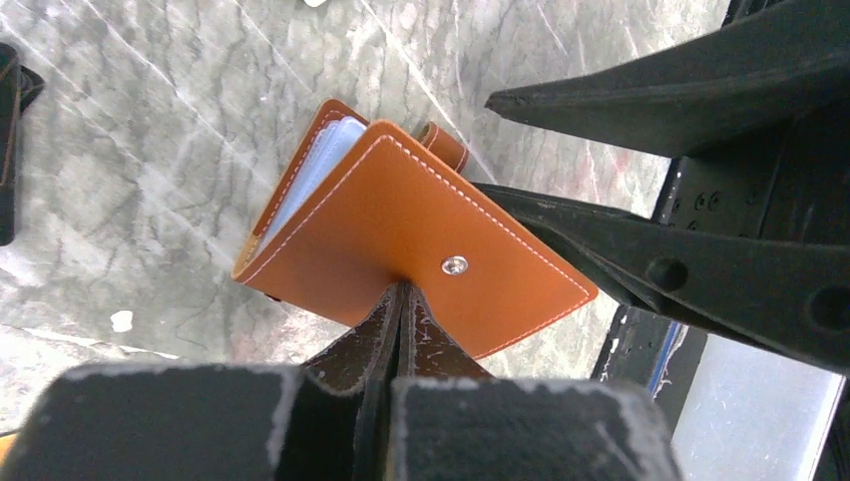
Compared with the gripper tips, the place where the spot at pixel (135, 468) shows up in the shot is lower.
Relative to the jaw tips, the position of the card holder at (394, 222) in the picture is higher.
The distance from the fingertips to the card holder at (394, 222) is 1.2 inches.
